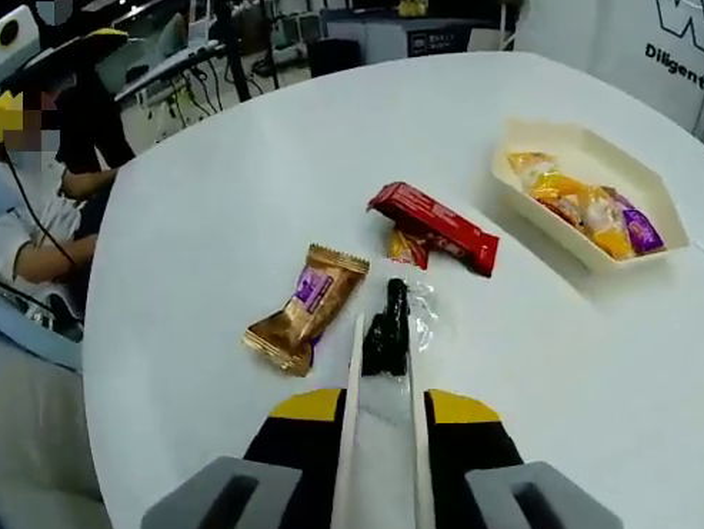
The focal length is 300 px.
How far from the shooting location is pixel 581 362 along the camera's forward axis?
0.137 meters

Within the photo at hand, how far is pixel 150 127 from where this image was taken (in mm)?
2753

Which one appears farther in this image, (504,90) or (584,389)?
(504,90)

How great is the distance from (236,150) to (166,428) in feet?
1.083

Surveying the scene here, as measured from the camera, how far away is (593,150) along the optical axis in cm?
24.9

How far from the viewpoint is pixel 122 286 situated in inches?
8.99

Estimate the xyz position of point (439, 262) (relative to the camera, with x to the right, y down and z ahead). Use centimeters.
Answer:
(5.9, -0.1, 20.1)

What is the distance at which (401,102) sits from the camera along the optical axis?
1.285 ft

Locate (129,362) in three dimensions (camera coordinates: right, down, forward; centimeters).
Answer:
(-17.3, 7.6, 17.7)

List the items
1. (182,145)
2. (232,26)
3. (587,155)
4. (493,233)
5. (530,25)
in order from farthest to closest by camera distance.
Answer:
(530,25) > (232,26) > (182,145) > (587,155) > (493,233)

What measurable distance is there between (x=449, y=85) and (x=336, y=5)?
527.5cm

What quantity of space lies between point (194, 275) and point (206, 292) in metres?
0.025

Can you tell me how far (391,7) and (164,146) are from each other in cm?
277.9

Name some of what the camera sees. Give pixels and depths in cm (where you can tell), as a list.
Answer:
- seated person (32, 183)
- red packet (434, 226): 18.9 cm
- small clear-wrapped candy (423, 313)
- cream container (520, 133): 26.2 cm
- white table (217, 183): 30.9 cm
- small orange candy (403, 248): 19.4 cm

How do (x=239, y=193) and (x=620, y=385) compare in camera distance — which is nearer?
(x=620, y=385)

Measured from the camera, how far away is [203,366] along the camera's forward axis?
17.2cm

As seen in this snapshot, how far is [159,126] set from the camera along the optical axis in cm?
278.6

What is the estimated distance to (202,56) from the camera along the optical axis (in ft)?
1.657
